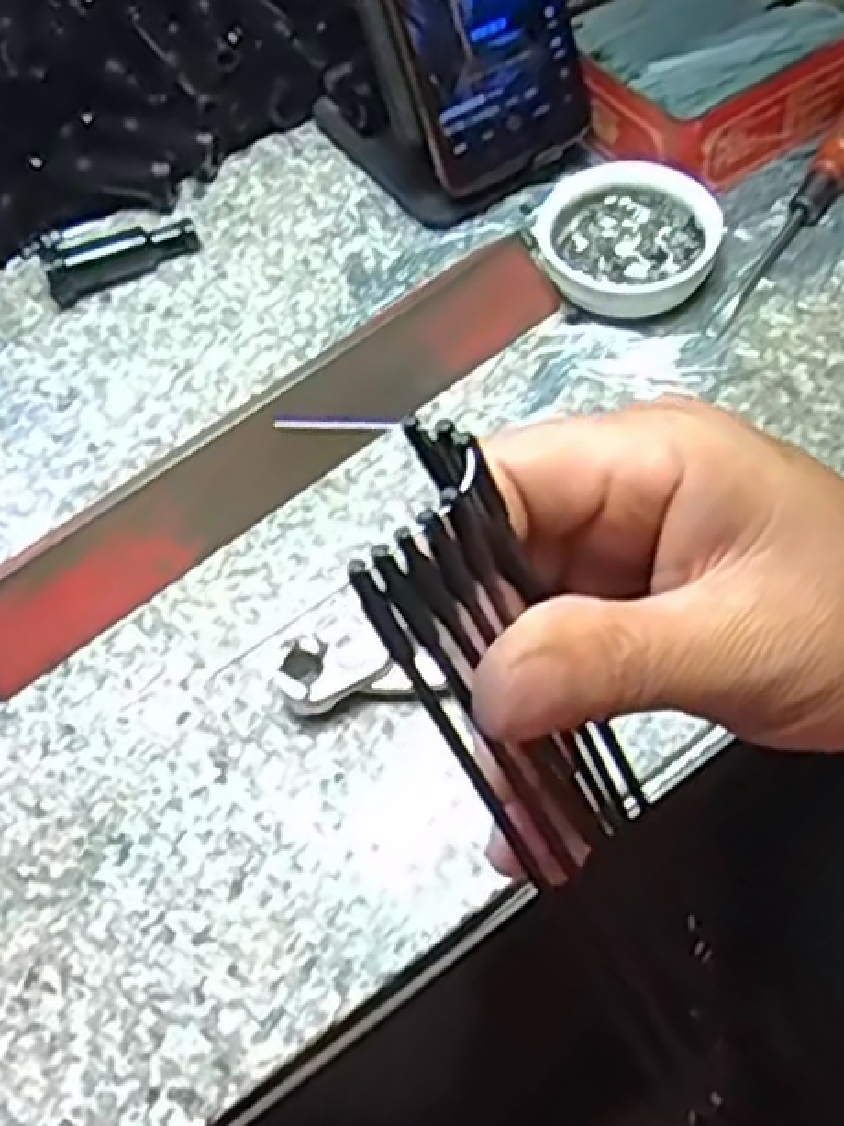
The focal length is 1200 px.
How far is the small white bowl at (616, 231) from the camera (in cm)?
49.4
